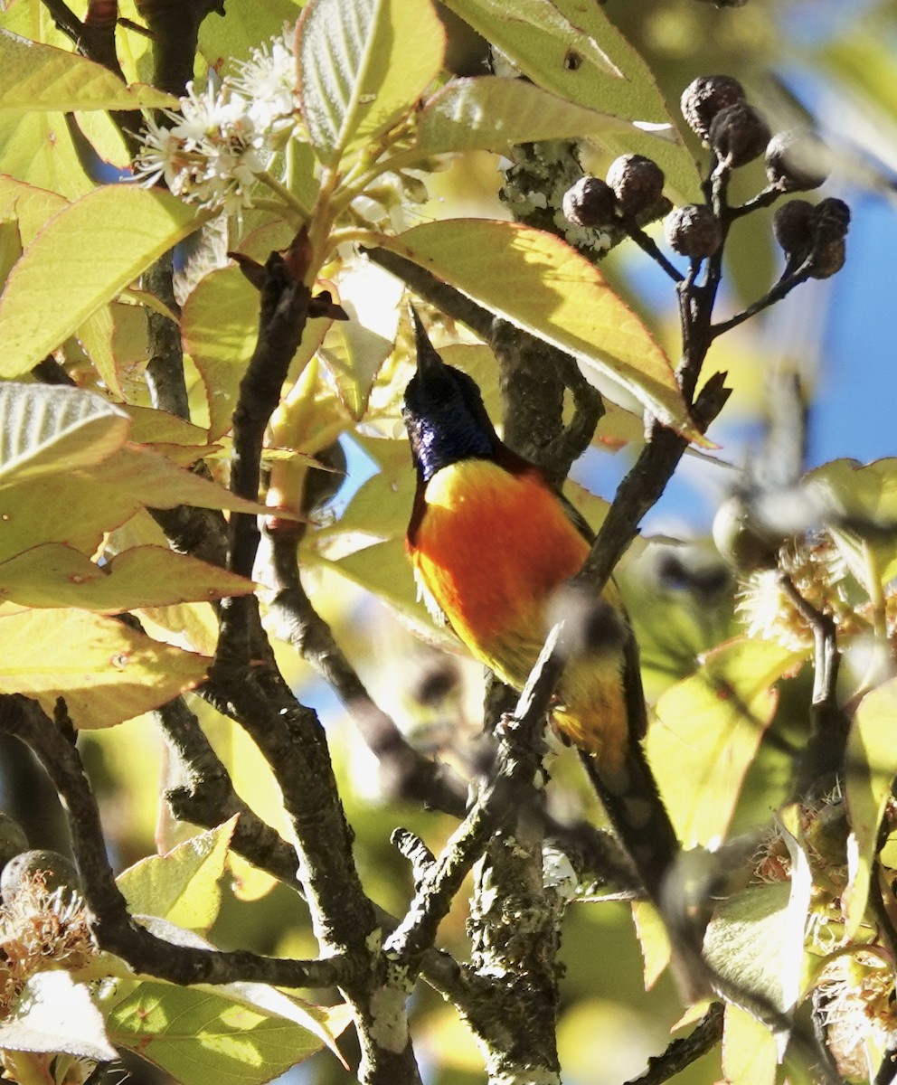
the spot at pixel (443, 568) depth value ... 44 cm
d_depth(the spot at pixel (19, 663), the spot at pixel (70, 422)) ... 4 cm
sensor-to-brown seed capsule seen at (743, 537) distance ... 32 cm
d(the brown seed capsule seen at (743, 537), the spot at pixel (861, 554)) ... 2 cm
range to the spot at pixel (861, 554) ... 31 cm
